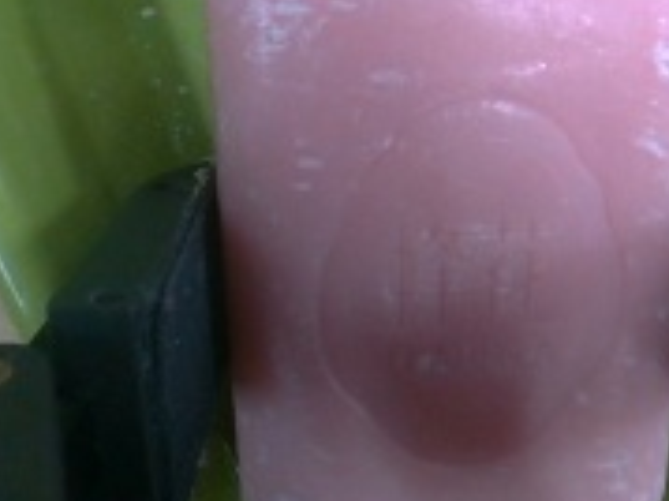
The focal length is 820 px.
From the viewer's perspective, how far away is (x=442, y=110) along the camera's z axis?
0.071 m

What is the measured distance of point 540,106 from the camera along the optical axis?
0.231 ft

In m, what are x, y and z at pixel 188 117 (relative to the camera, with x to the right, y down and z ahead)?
(-0.017, -0.016, 0.096)

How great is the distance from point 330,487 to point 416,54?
46mm

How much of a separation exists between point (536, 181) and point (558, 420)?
2.6 centimetres

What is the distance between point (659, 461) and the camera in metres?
0.084

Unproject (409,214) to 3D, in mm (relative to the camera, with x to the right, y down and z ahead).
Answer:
(7, -3, 74)

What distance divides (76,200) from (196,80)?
2.3 centimetres

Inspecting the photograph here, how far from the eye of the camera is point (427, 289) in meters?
0.077

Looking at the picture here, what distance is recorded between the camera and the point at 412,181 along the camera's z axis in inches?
2.88

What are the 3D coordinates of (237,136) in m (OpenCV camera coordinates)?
(-0.009, -0.010, 0.075)

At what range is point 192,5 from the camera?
4.23 inches

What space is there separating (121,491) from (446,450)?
32 millimetres

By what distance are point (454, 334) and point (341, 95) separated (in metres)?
0.026

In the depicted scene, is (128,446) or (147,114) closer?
(128,446)

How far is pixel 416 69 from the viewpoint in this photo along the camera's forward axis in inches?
2.75

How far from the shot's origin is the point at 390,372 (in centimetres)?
8.1

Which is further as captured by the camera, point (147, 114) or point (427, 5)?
point (147, 114)

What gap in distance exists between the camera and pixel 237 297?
0.270 ft

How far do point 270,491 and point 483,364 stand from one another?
1.05 inches
